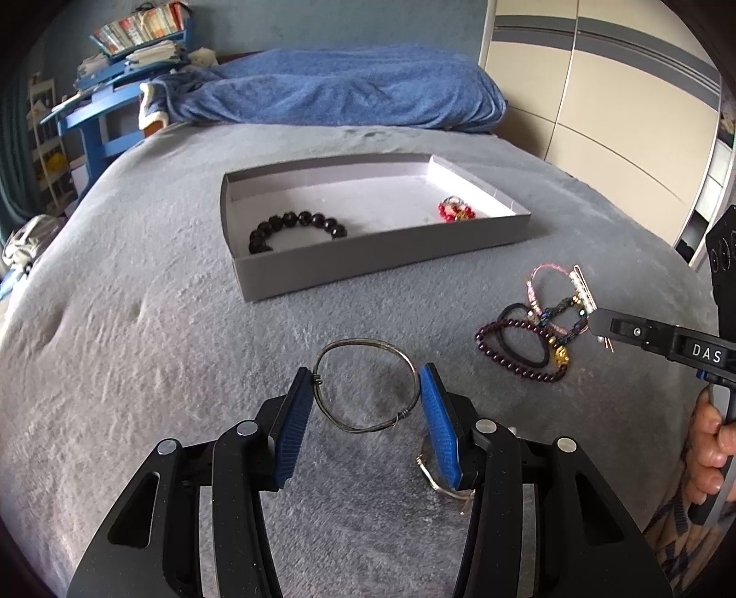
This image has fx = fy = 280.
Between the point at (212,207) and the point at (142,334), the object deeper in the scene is the point at (212,207).
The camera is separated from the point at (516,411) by fourteen centimetres.
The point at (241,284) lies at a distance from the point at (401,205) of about twenty-one centimetres.
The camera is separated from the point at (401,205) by thirty centimetres.
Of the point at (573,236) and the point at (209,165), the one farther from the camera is the point at (209,165).
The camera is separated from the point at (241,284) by sixteen centimetres.
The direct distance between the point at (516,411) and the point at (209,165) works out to fifty-four centimetres.
